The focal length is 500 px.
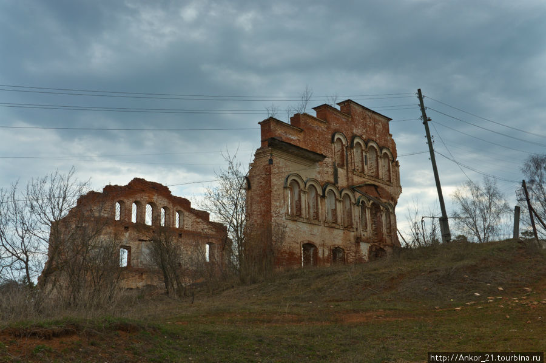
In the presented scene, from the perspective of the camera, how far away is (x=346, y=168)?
2786 cm

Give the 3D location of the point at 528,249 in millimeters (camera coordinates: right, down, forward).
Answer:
(9920, 2630, 19547)

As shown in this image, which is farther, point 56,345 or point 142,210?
point 142,210

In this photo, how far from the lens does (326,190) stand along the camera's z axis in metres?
26.0

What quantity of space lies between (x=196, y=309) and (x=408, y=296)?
6.62 metres

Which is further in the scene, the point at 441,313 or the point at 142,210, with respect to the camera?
the point at 142,210

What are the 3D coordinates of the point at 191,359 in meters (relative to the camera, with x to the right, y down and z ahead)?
(-1.38, 3.01, 8.48)

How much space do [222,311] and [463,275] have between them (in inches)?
331

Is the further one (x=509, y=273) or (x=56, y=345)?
(x=509, y=273)

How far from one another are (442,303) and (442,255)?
238 inches

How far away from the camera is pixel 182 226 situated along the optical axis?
3456 cm

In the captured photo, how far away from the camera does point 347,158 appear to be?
2803 centimetres

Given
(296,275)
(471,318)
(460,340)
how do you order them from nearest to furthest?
1. (460,340)
2. (471,318)
3. (296,275)

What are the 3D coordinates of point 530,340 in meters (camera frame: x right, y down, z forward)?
(4.90, 3.02, 9.56)

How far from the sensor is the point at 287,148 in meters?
23.5

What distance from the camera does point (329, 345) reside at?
10102mm

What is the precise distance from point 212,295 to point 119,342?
1101 cm

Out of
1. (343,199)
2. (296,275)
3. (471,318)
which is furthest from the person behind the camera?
(343,199)

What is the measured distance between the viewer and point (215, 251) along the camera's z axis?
34.2 meters

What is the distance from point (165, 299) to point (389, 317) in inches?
347

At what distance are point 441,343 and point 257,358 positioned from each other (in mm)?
3852

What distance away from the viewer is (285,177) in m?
23.7

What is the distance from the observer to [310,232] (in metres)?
24.6
